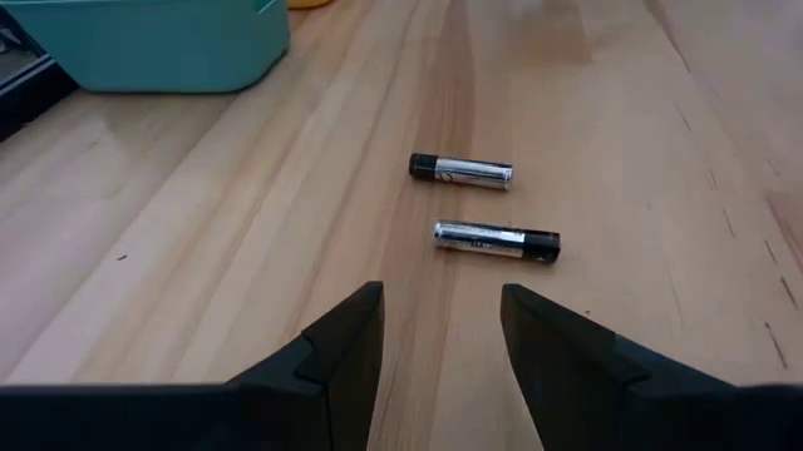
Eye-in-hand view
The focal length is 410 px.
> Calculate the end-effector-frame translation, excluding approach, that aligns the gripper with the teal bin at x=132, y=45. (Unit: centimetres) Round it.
left 17 centimetres; up 8 centimetres
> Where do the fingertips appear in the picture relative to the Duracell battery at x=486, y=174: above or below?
below
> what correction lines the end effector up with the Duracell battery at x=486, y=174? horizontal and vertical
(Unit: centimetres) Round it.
right 2 centimetres; up 2 centimetres
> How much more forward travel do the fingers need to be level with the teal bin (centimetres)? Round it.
15 centimetres
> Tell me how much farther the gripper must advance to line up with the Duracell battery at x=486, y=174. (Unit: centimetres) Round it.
7 centimetres
